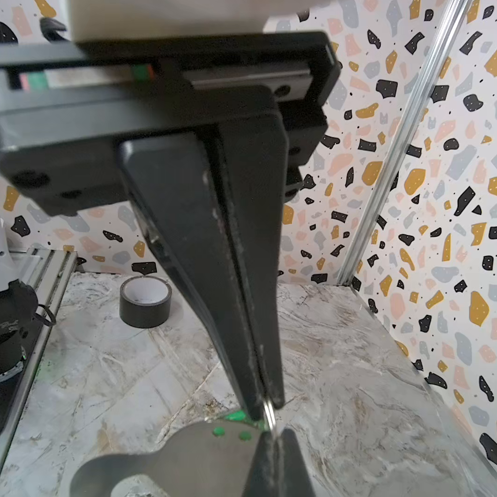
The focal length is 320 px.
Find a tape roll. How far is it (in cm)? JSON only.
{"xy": [145, 294], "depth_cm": 59.5}
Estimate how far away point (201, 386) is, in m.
0.517
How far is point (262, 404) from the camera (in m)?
0.094
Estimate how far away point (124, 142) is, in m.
0.075
